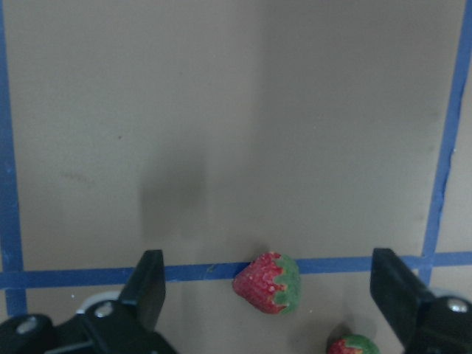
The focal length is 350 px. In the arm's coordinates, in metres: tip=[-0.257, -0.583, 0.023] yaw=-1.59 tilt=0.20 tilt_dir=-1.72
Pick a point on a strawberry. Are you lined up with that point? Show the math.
Strawberry: at (268, 283)
Going straight down, the gripper lands at: (251, 231)
Offset right in the image ≈ 0.002 m
Offset up in the image ≈ -0.017 m
Image right, in the arm's axes = (cos(yaw), sin(yaw)) = (cos(-1.59), sin(-1.59)) = (-0.019, -1.000)
Image up, in the arm's axes = (-sin(yaw), cos(yaw)) = (1.000, -0.019)
Move = offset right × image right + offset up × image up = 0.002 × (-0.019, -1.000) + (-0.017) × (1.000, -0.019) = (-0.017, -0.002) m
New position = tip + move = (-0.257, -0.583) + (-0.017, -0.002) = (-0.274, -0.585) m
Distance to move = √((-0.017)² + (-0.002)²) = 0.017 m
Lined up (within 0.02 m)? 0.017 < 0.02, so yes
